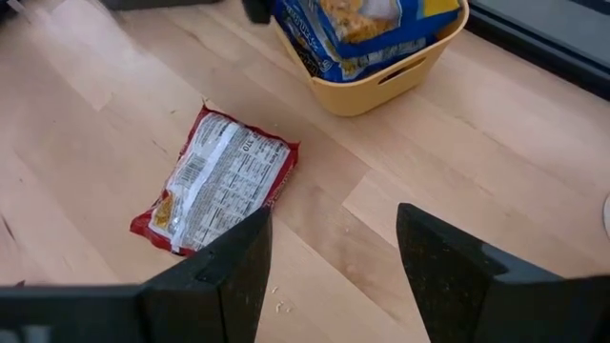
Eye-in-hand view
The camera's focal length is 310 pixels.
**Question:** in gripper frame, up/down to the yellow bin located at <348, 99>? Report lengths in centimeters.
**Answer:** up 1.9 cm

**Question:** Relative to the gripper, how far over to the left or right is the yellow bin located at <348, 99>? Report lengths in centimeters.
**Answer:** right 2.8 cm

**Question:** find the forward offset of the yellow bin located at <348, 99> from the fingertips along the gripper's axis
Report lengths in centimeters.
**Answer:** 18.4 cm

